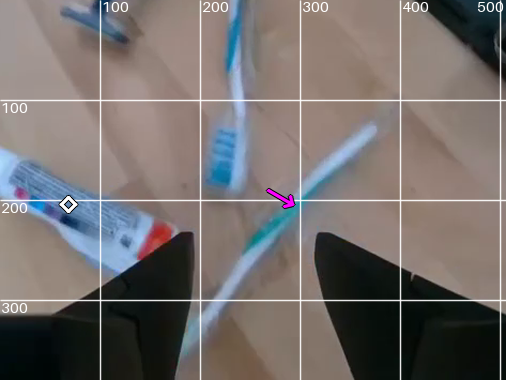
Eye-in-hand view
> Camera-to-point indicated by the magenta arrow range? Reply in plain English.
The distance between the lens and the point indicated by the magenta arrow is 6.7 inches.
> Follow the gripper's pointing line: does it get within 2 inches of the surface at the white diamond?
No.
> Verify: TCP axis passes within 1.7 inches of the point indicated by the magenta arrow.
Yes.
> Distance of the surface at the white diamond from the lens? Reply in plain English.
The range from the camera to the surface at the white diamond is 5.9 inches.
